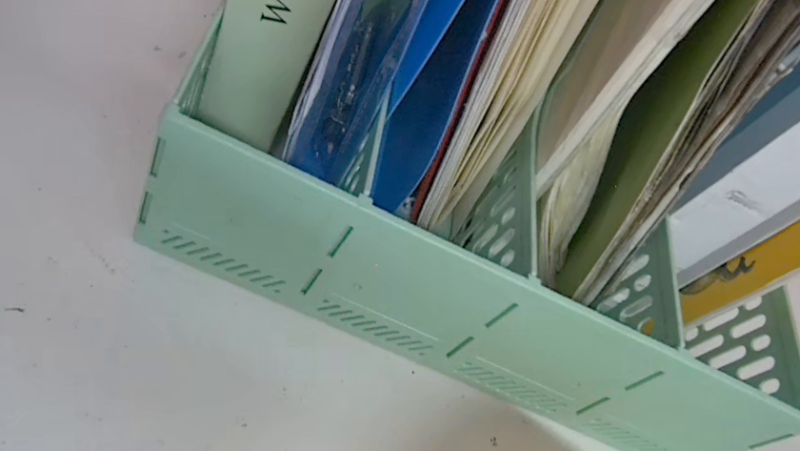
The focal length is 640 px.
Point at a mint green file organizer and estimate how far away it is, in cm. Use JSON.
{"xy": [681, 398], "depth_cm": 30.8}
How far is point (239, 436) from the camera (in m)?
0.280
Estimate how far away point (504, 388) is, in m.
0.336
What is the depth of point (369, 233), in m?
0.260
